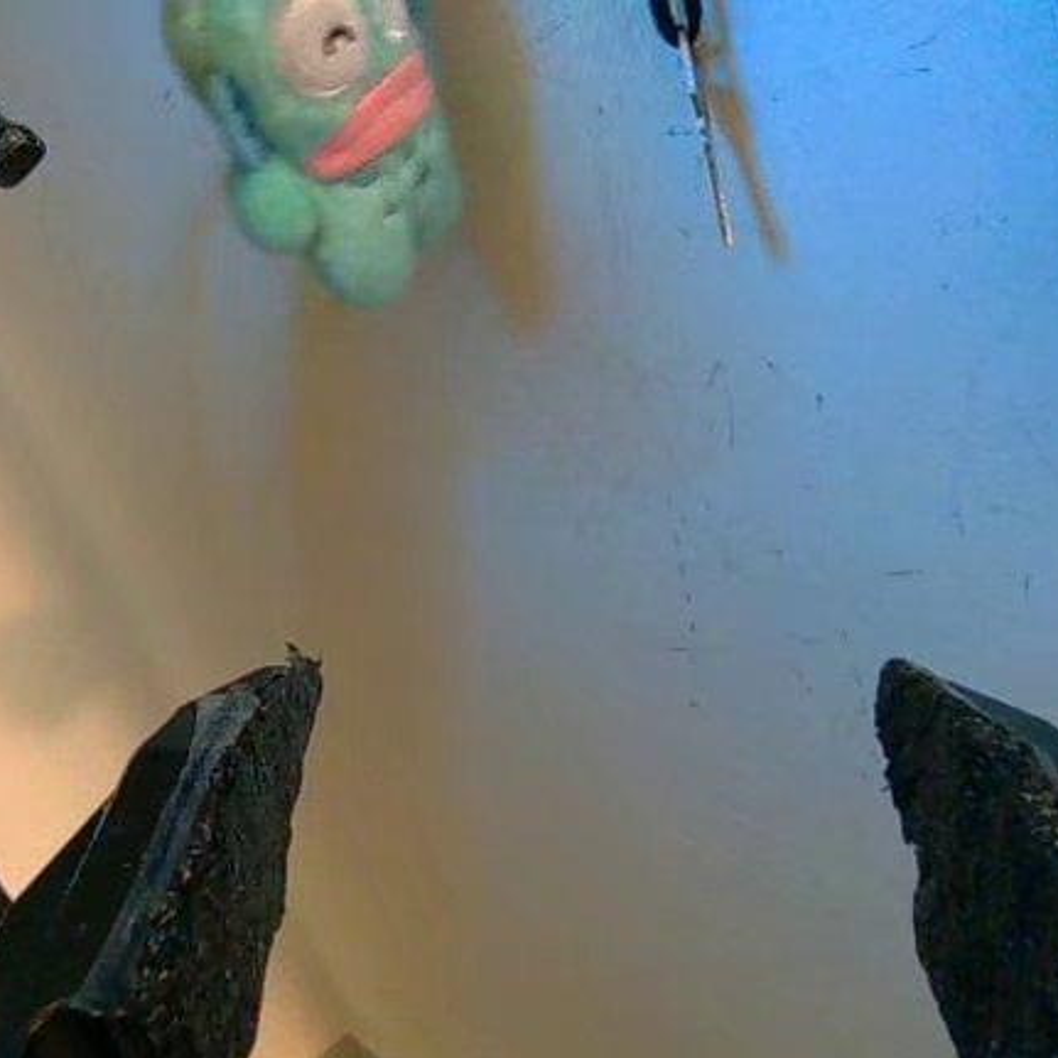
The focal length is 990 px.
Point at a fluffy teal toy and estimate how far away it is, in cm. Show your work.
Location: (317, 87)
Opposite edges: (234, 164), (437, 106)
Size in pixels = sqrt((437 - 234)**2 + (164 - 106)**2) = 211 px
Physical size ~ 5.7 cm
Distance = focal length * physical size / size in pixels = 990 * 5.7 / 211 = 26.7 cm
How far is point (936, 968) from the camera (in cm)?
9.7
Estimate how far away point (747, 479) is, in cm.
26.2
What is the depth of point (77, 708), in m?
0.81
